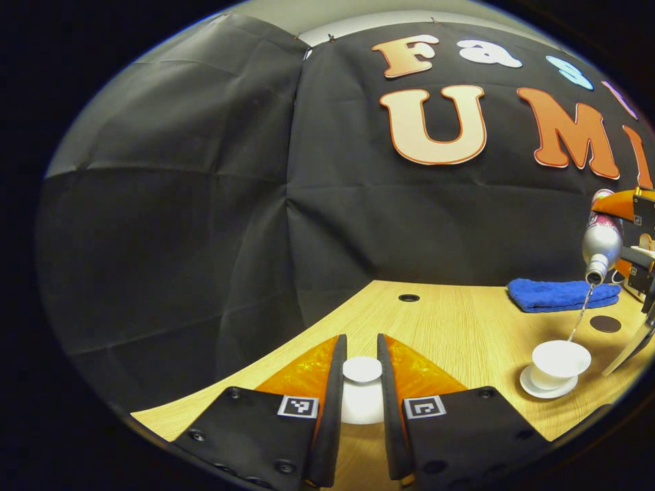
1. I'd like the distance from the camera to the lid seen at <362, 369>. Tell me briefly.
The camera is separated from the lid seen at <362, 369> by 9.3 centimeters.
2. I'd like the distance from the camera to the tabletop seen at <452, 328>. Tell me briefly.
The camera is separated from the tabletop seen at <452, 328> by 32.6 centimeters.
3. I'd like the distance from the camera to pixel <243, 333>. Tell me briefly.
The camera is separated from pixel <243, 333> by 51.7 centimeters.
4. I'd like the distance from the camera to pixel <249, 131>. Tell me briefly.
The camera is separated from pixel <249, 131> by 50.4 centimeters.
